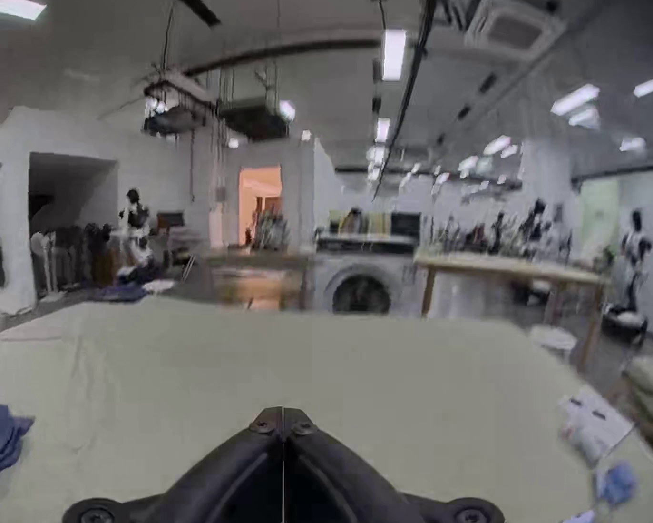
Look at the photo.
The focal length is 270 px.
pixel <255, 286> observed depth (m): 2.05
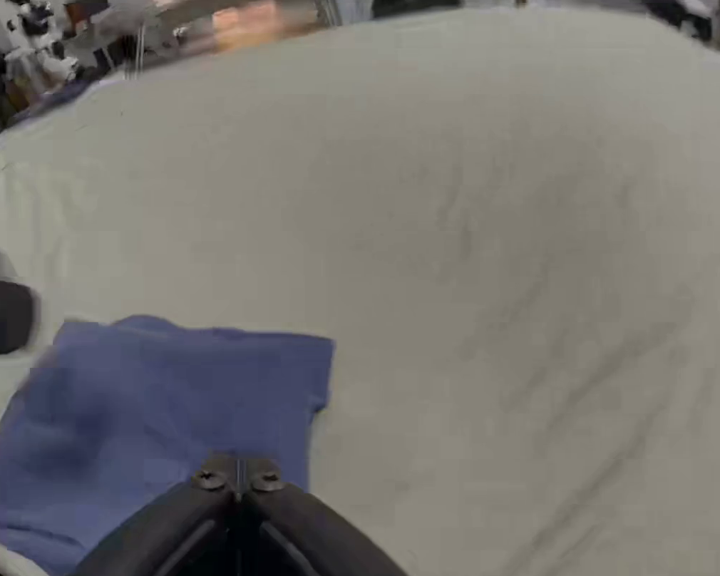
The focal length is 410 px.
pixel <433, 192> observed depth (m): 0.35
